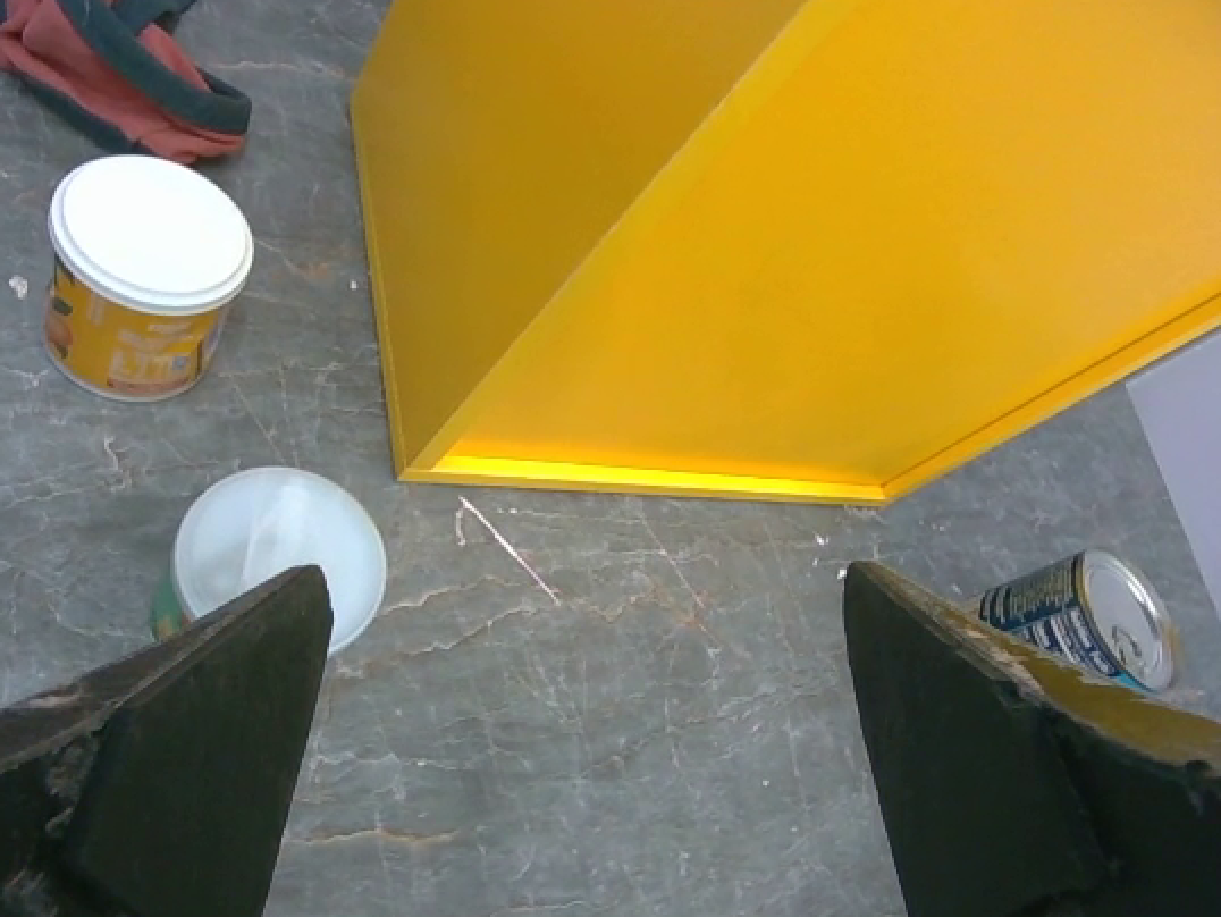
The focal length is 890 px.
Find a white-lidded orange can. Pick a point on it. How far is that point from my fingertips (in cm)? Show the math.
Where the fingertips would meet: pixel (580, 574), depth ≈ 14.9 cm
White-lidded orange can: pixel (150, 239), depth ≈ 30.9 cm
Ahead = object depth - fingertip depth = 30.9 - 14.9 = 16.0 cm
Right of the fingertips ≈ -15.4 cm
Down from the fingertips ≈ -9.7 cm
Straight-line distance = sqrt(ahead^2 + right^2 + down^2) = sqrt(16.0^2 + (-15.4)^2 + (-9.7)^2) = 24.2 cm
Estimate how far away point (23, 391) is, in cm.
33.5
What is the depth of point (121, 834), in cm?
8.4
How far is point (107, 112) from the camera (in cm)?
38.5
